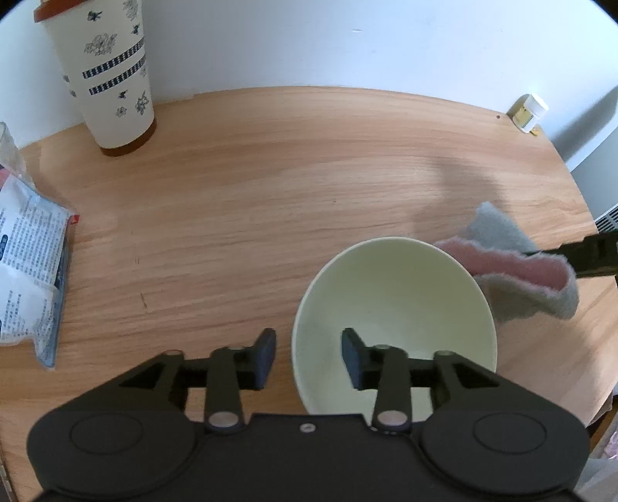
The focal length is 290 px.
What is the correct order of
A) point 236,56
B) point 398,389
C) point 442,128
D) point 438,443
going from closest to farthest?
point 438,443 → point 398,389 → point 236,56 → point 442,128

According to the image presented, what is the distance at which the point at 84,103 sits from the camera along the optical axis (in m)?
0.149

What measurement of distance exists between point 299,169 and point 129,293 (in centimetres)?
16.9

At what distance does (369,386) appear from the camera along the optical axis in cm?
9.3

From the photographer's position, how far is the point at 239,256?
20.2 centimetres

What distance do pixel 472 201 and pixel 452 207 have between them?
3.4 cm

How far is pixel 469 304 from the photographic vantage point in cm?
14.5

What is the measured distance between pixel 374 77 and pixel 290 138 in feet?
0.486

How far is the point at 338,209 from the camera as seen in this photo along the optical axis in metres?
0.229

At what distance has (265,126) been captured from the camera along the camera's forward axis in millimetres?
253

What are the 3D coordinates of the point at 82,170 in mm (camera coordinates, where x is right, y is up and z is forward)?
(-219, 91, 206)

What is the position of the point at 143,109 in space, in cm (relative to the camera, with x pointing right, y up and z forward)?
(-14.5, 13.6, 19.8)

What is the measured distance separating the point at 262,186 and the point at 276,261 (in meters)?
0.066

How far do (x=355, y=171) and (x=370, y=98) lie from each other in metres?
0.127

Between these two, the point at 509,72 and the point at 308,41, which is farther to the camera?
the point at 509,72

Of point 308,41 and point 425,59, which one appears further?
point 425,59

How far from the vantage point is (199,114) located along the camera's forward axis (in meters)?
0.248

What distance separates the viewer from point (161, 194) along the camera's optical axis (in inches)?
8.28

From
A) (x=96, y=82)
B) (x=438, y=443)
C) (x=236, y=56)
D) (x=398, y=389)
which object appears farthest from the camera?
(x=236, y=56)

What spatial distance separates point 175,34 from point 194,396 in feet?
0.990

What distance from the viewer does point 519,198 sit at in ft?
0.934

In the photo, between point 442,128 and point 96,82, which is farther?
point 442,128

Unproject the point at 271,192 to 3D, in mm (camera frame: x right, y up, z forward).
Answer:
(-29, 57, 226)
